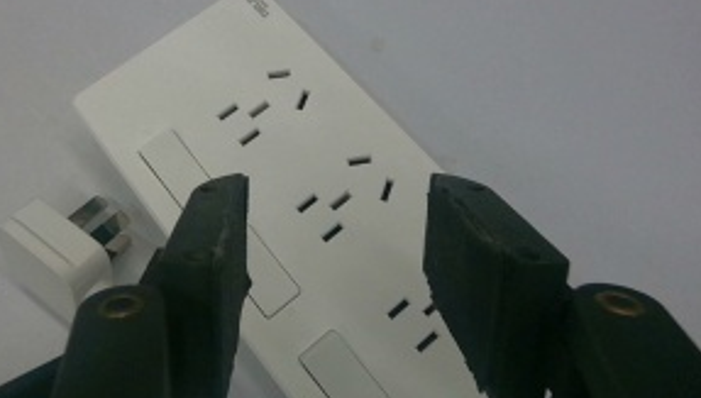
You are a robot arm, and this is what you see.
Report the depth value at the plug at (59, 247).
about 15.5 centimetres
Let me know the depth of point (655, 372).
about 6.5 centimetres
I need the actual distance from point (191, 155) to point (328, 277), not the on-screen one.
about 6.2 centimetres
